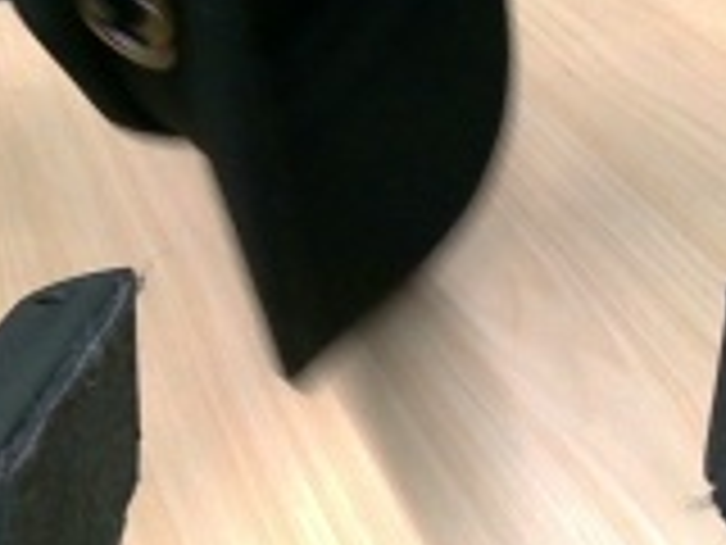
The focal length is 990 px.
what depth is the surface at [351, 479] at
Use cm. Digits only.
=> 29.8
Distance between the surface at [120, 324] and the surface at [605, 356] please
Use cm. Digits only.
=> 25.8
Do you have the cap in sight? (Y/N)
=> Y
